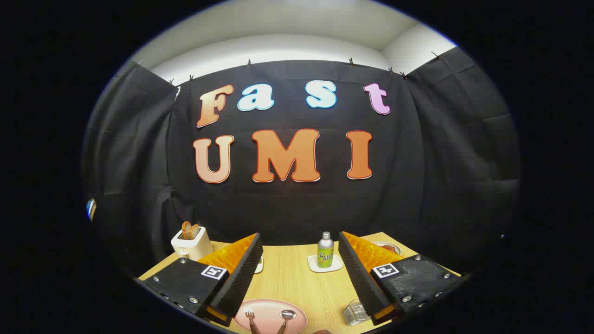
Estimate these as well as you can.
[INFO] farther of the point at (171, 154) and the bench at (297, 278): The point at (171, 154)
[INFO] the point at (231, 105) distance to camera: 778 mm
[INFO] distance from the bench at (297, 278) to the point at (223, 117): 1007 mm
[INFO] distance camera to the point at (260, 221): 783 mm
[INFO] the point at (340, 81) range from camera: 788 mm
